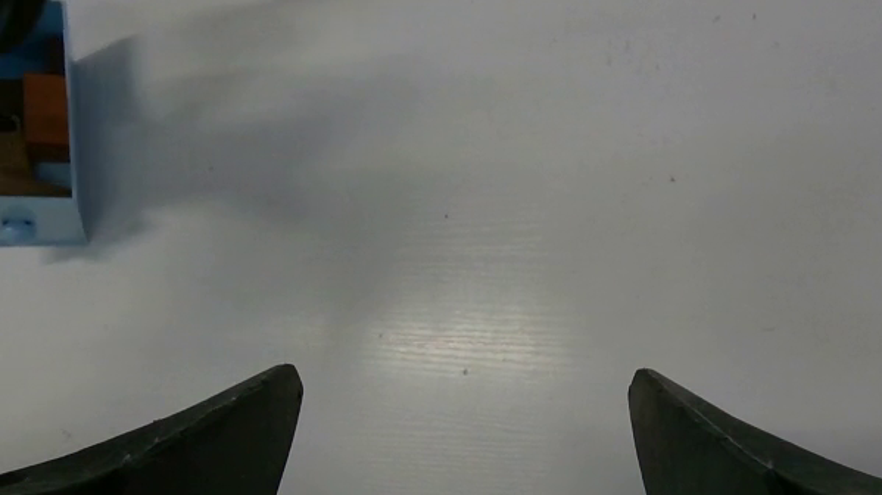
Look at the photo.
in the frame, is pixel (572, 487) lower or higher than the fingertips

Lower.

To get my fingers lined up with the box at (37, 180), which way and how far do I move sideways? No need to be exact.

0.31 meters to the left.

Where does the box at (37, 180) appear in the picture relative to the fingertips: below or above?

Above.

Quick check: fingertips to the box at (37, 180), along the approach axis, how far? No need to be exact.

Roughly 0.24 meters.

